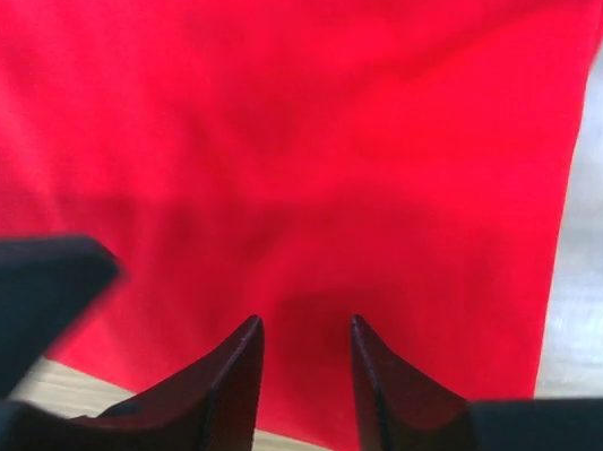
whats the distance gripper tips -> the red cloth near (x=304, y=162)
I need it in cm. approx. 7.3 cm
